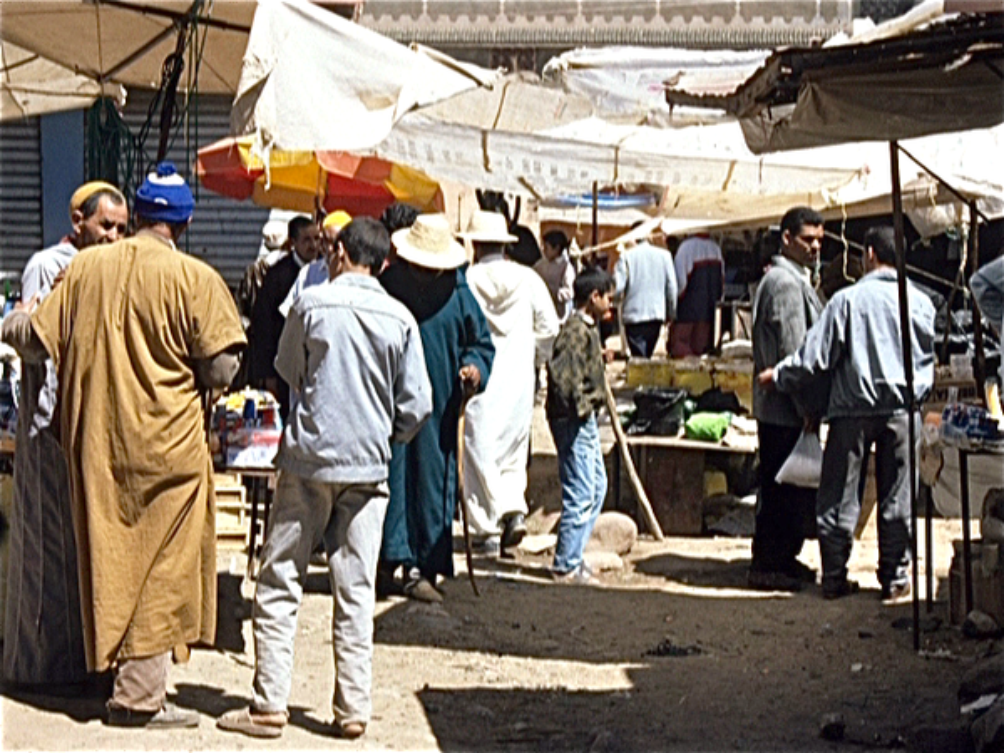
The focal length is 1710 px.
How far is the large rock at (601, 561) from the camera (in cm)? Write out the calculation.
Endpoints: (584, 563), (622, 559)
Actual span ≈ 23.0 cm
Span in pixels = √((622 - 584)² + (563 - 559)²) = 38 px
Distance from the camera = focal length × actual span / span in pixels = 1710 × 23.0 / 38 = 1035.0 cm
